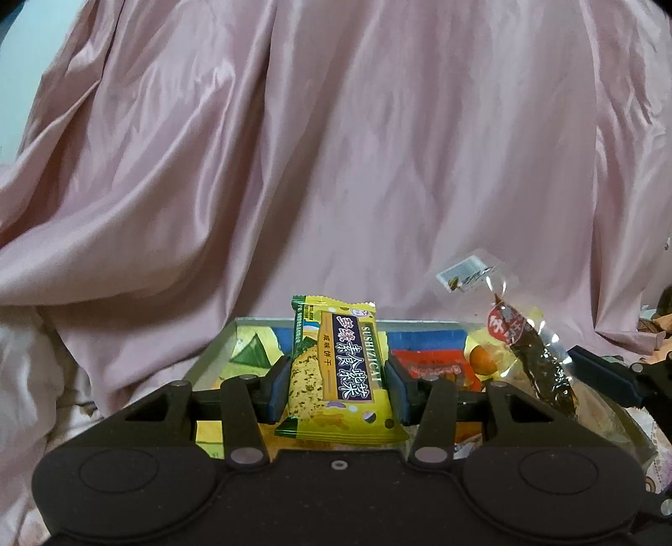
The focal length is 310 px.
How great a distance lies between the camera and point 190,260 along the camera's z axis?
26.9 cm

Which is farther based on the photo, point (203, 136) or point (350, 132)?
point (350, 132)

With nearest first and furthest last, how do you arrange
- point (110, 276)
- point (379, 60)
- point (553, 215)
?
point (110, 276)
point (379, 60)
point (553, 215)

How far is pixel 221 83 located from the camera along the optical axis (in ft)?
0.86

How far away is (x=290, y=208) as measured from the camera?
15.39 inches

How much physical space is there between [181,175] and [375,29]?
338 millimetres

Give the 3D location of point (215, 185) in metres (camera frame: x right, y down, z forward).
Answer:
(-0.115, -0.098, 0.265)

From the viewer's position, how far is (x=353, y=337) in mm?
166

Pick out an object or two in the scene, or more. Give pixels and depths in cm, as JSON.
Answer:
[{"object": "red packet", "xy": [433, 366], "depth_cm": 29.4}, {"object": "yellow cracker packet", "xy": [336, 370], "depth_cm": 14.6}]

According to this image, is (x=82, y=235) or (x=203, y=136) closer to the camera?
(x=82, y=235)

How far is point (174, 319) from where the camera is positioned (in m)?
0.31

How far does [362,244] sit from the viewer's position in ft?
1.31

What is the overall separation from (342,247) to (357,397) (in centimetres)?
29.1

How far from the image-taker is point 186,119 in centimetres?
24.6

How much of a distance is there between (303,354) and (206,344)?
216mm

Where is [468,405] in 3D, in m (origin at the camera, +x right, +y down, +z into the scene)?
(0.041, 0.036, 0.089)

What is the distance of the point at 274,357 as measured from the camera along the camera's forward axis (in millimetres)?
324

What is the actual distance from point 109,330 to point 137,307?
4.0cm
